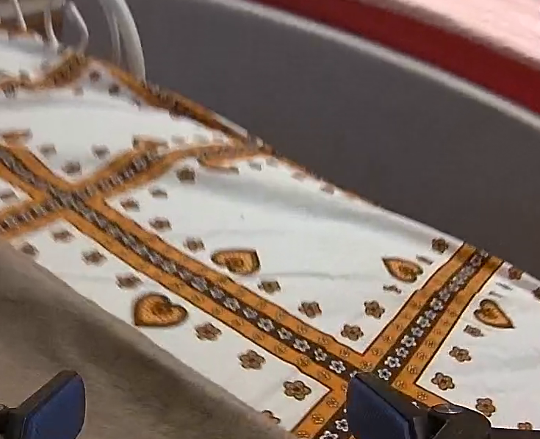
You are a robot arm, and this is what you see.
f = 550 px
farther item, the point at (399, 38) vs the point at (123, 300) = the point at (399, 38)
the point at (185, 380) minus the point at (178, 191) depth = -12 centimeters
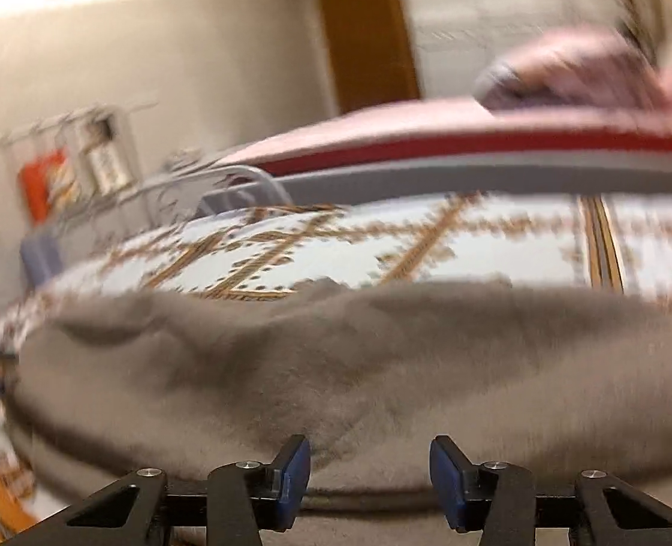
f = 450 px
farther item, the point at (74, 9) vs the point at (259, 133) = the point at (259, 133)
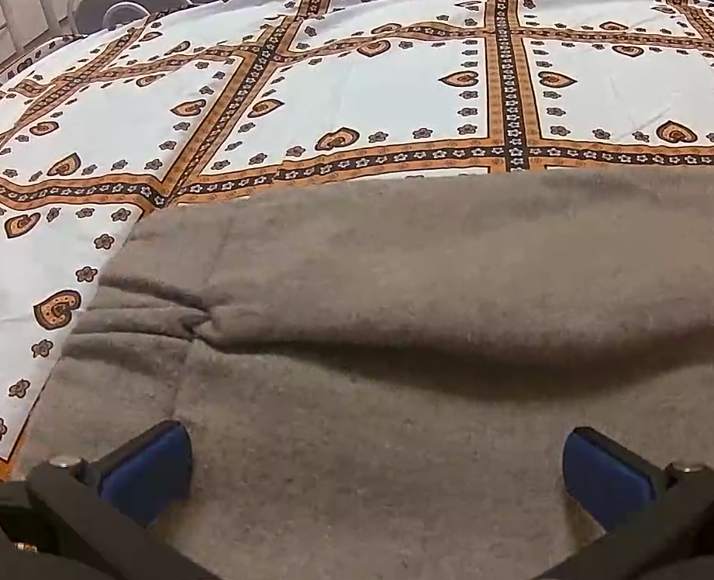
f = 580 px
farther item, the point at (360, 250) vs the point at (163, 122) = the point at (163, 122)
